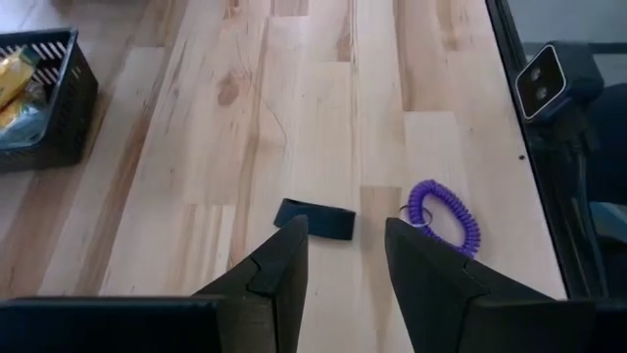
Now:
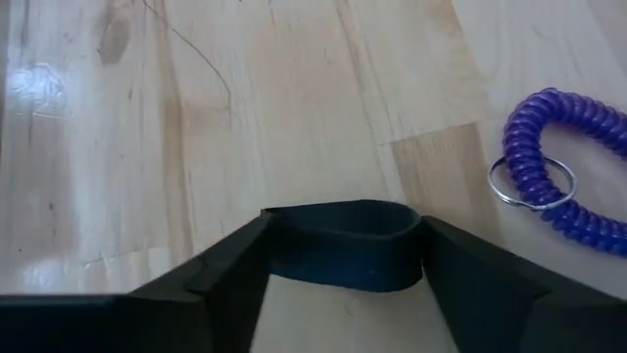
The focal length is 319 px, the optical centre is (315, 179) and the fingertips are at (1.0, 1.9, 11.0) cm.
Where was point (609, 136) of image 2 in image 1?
[450, 205]
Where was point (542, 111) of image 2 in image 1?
[426, 187]
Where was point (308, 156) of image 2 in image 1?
[318, 181]
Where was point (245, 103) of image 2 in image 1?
[293, 146]
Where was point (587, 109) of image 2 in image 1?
[444, 191]
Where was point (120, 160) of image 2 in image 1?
[218, 157]
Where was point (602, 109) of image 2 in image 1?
[450, 193]
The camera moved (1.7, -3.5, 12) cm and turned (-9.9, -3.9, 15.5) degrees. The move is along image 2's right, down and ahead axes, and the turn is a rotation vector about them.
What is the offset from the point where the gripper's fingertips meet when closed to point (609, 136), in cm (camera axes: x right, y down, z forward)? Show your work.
In image 1: (450, 205)
Lens distortion: small
Corrected for the turn = (450, 205) rotated by (9.9, 3.9, -15.5) degrees = (472, 109)
Parallax in x = 472 - 609 = -137 px
Pixels from centre = 472 - 315 = 157 px
Depth = (focal length · move right - pixels from centre · move ahead) / parallax = (319 · 1.7 - 157 · 12) / (-137) = (542.3 - 1884) / (-137) = -1341.7 / (-137) = 9.8 cm
Right of the camera ≈ 9.2 cm
Down from the camera ≈ -1.3 cm
Offset = (right, down, depth) - fingertips = (9.2, -1.3, 9.8) - (1.0, 1.9, 11.0) = (8.2, -3.2, -1.2) cm
Is that point where the fingertips would close? no
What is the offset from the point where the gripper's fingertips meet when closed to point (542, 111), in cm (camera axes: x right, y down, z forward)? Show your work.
In image 1: (426, 187)
Lens distortion: small
Corrected for the turn = (426, 187) rotated by (9.9, 3.9, -15.5) degrees = (444, 97)
Parallax in x = 444 - 542 = -98 px
Pixels from centre = 444 - 315 = 129 px
Depth = (focal length · move right - pixels from centre · move ahead) / parallax = (319 · 1.7 - 129 · 12) / (-98) = (542.3 - 1548) / (-98) = -1005.7 / (-98) = 10.3 cm
Right of the camera = (x - centre x) · depth / focal length = (542 - 315) · 10.3 / 319 = 7.3 cm
Down from the camera = (y - centre y) · depth / focal length = (111 - 179) · 10.3 / 319 = -2.2 cm
Offset = (right, down, depth) - fingertips = (7.3, -2.2, 10.3) - (1.0, 1.9, 11.0) = (6.3, -4.1, -0.7) cm
Is that point where the fingertips would close? no
